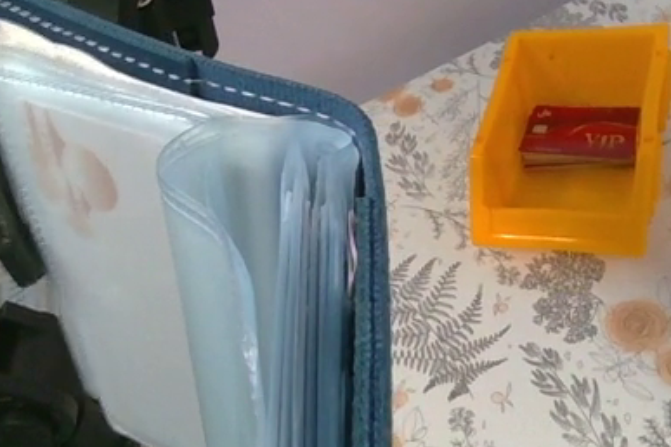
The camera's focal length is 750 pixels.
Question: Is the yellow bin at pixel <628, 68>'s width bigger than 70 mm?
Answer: yep

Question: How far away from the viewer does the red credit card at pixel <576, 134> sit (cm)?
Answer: 59.2 cm

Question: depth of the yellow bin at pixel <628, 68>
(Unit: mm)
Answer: 574 mm

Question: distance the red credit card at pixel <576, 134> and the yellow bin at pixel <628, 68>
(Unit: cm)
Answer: 6.2 cm

